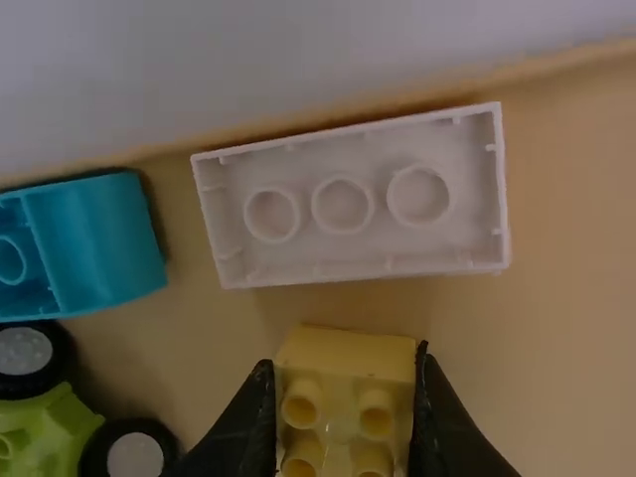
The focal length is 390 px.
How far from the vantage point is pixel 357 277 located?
0.272ft

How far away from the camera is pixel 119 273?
3.70 inches

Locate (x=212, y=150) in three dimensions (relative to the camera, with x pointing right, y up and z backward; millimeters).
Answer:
(-27, 21, -90)

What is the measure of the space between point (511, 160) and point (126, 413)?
0.141m

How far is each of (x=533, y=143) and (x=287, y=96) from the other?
5.4 cm

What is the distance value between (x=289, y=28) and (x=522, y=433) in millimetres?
113

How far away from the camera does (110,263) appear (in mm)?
93

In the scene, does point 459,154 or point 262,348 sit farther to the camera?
point 262,348

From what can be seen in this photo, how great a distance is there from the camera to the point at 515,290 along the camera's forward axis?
8.8cm

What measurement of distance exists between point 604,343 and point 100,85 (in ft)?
0.458

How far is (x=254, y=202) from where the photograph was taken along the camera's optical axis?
85 millimetres

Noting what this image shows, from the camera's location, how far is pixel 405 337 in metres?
0.098

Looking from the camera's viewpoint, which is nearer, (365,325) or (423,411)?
(423,411)

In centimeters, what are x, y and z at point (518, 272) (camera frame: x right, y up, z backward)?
(4.3, -0.7, -8.6)

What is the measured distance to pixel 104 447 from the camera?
114mm

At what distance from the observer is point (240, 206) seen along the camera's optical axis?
0.283 ft

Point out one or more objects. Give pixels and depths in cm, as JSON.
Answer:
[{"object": "white brick", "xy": [456, 244], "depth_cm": 7.8}]
